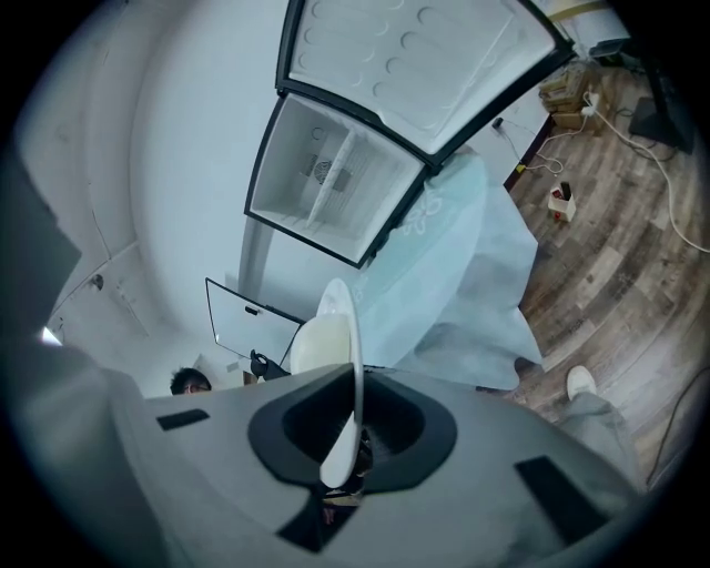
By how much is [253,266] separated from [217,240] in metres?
0.371

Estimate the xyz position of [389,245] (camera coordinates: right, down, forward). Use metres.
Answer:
(0.100, -0.110, 0.487)

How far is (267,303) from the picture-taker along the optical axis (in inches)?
61.69

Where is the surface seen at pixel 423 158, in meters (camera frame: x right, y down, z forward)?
(0.164, -0.304, 0.338)

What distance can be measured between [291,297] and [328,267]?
1.761 ft

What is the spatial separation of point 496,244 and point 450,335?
0.501 ft

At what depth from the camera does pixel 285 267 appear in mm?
1308

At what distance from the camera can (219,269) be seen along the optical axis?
4.166 ft

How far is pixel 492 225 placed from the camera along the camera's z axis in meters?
0.204

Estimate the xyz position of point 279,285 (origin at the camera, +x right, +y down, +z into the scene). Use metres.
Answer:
(-0.694, 0.028, 1.428)

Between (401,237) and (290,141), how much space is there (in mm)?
475

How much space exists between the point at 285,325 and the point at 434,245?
136.8 centimetres

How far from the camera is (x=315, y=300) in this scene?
1.507 m

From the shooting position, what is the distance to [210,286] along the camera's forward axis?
3.752ft

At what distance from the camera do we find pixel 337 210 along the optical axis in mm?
662

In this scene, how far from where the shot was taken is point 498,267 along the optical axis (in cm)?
21.0

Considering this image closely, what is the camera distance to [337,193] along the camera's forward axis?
619mm

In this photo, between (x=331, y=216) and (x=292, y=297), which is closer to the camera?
(x=331, y=216)

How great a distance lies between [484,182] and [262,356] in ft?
5.082

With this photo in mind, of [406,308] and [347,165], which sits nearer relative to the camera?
[406,308]

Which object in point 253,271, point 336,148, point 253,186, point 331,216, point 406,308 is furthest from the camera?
point 253,271

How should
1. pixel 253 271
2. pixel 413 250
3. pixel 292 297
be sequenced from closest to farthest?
pixel 413 250
pixel 253 271
pixel 292 297

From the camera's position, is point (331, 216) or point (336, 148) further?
point (331, 216)
